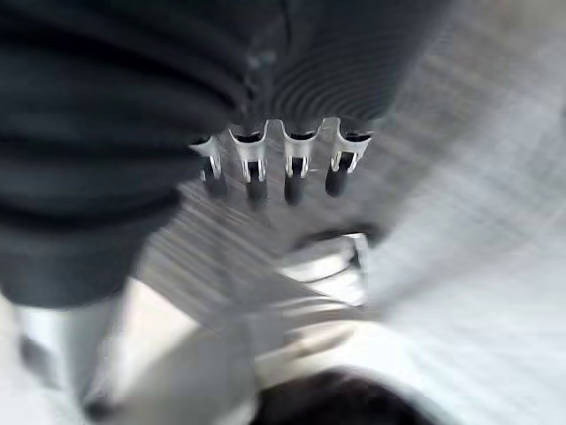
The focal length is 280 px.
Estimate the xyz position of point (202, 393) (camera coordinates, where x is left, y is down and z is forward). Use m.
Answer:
(0.051, 0.125, 0.210)

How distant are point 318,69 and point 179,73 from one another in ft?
0.119

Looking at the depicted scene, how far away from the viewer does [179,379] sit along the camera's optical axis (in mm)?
215

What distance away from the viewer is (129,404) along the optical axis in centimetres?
19.4

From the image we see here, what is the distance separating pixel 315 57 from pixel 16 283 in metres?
0.074

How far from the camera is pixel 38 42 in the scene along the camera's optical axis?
0.103 feet

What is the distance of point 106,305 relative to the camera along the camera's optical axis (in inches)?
2.61

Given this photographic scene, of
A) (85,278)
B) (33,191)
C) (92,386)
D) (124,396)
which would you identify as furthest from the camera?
(124,396)

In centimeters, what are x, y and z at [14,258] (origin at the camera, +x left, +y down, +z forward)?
(4.2, 0.5, 4.6)

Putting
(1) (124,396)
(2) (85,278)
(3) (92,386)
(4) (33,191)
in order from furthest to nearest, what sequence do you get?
(1) (124,396), (3) (92,386), (2) (85,278), (4) (33,191)

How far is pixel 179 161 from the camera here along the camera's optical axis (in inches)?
2.02

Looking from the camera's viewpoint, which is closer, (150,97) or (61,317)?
(150,97)

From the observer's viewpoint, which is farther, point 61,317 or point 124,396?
point 124,396

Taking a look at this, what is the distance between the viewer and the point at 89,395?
0.113 metres

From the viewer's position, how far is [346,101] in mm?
79

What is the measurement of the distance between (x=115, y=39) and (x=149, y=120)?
0.011 m

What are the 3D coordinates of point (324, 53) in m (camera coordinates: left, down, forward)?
(-0.012, -0.039, 0.063)

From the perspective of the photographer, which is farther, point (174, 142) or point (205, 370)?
point (205, 370)

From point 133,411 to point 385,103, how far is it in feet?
0.766

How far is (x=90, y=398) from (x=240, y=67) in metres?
0.142

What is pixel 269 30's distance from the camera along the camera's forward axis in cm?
4.9

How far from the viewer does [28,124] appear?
0.115 ft
